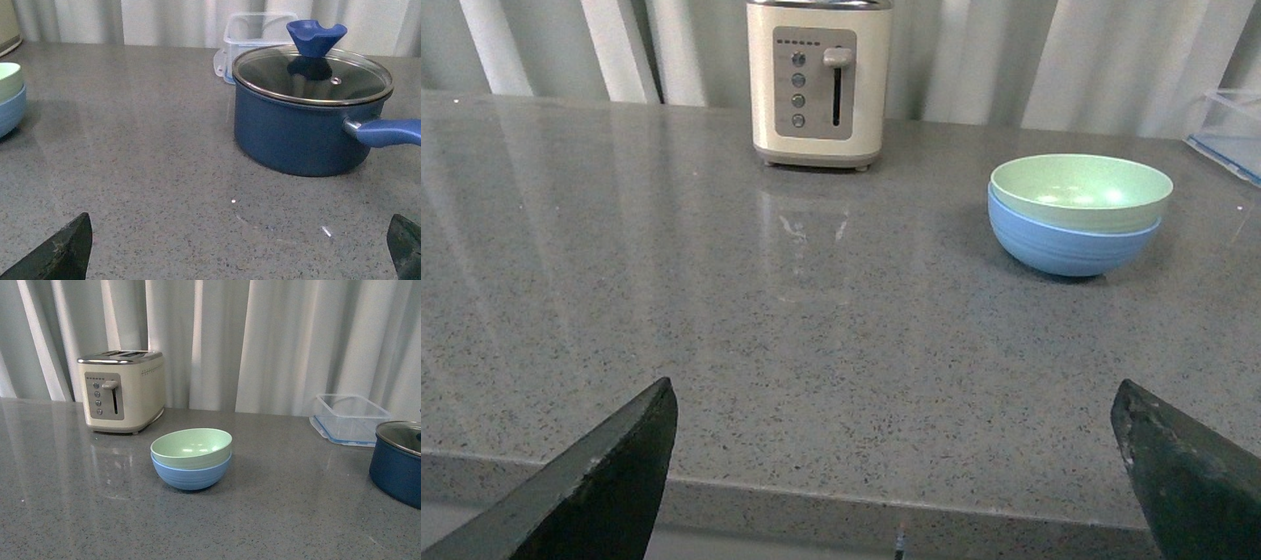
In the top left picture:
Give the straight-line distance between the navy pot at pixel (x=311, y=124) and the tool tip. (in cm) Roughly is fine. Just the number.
27
